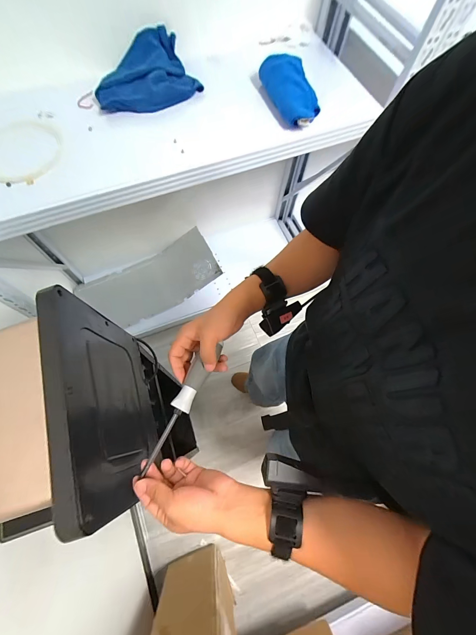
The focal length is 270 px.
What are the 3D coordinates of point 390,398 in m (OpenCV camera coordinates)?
(0.132, 0.071, 0.236)

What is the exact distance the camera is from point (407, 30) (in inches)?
38.50

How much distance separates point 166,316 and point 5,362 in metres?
0.970

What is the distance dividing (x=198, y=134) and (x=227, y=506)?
937 millimetres

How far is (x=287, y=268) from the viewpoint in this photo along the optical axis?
422mm

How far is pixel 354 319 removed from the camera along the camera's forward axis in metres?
0.289

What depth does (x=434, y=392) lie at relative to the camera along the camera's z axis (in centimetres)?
20.0

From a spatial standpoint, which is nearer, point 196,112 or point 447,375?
point 447,375

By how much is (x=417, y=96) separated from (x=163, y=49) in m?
0.756

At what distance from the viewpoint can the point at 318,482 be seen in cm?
31.5

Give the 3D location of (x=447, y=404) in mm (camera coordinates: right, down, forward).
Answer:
(146, 61, 191)

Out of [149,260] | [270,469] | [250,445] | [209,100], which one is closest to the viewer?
[270,469]

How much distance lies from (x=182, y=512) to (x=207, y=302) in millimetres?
1133

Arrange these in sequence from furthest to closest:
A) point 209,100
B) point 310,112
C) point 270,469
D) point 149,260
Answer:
point 149,260, point 209,100, point 310,112, point 270,469

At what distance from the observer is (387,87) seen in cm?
106.9

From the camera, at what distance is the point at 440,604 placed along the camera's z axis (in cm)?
21.4

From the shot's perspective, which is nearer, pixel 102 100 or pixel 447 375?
pixel 447 375

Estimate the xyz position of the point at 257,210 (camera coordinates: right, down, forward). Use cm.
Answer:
(10.3, -56.1, 145.2)

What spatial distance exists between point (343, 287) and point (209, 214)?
115.4cm

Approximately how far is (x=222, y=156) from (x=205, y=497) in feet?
3.189

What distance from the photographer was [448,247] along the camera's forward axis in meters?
0.199

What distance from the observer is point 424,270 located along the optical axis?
0.214 m

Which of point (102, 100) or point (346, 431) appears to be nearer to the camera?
point (346, 431)
